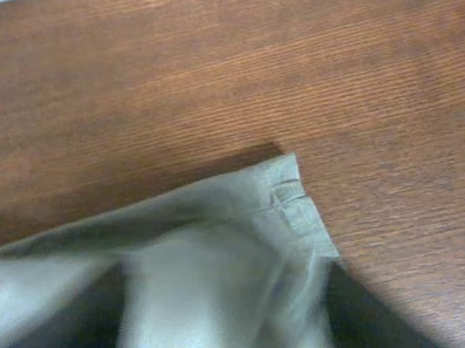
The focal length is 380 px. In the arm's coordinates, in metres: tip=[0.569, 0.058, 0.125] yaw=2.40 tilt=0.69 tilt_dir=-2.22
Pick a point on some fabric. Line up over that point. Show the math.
Fabric: pixel (193, 270)
Where the gripper would land: (242, 252)
Gap right in the image ~ -0.027 m
Gap up in the image ~ -0.009 m
Image right, in the arm's axes = (cos(yaw), sin(yaw)) = (cos(2.40), sin(2.40)) = (-0.737, 0.675)
Image up, in the arm's axes = (-sin(yaw), cos(yaw)) = (-0.675, -0.737)
Move = gap right * image right + gap up * image up = -0.027 * (-0.737, 0.675) + (-0.009) * (-0.675, -0.737) = (0.026, -0.012) m
Target = tip + move = (0.569, 0.058) + (0.026, -0.012) = (0.595, 0.046) m
Length of the move = sqrt(0.026**2 + (-0.012)**2) = 0.029 m
Lined up before the move (within 0.02 m)? 0.029 >= 0.02, so no
